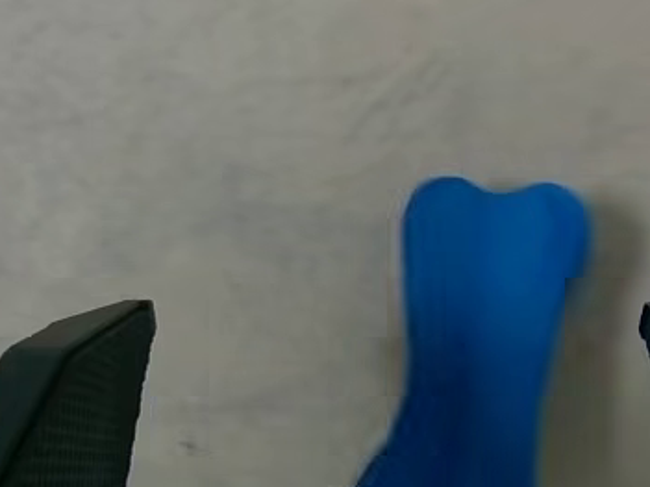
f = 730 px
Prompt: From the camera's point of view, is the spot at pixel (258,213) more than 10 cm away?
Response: yes

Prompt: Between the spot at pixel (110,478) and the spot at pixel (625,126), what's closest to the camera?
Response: the spot at pixel (110,478)

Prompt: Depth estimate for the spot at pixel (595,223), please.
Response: 13.8 cm

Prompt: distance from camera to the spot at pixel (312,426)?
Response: 14.1 cm

